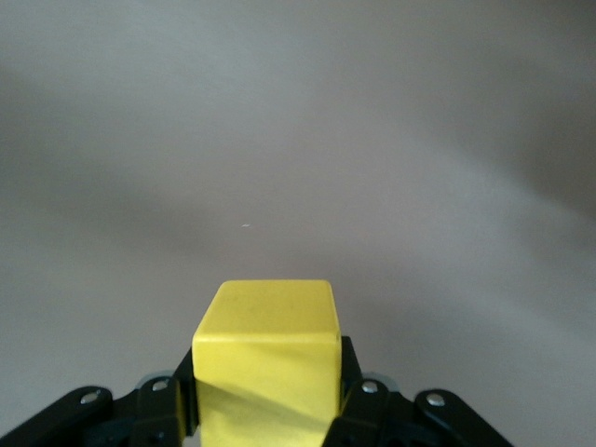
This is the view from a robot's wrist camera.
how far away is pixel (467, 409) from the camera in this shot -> 10.3 centimeters.
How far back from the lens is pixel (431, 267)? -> 34.3 centimeters.
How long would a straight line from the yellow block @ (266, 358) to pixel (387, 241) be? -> 23.7 centimeters.
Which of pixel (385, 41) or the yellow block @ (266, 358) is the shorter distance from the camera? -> The yellow block @ (266, 358).
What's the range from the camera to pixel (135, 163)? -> 33.4 centimeters.
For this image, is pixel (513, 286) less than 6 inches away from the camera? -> No.
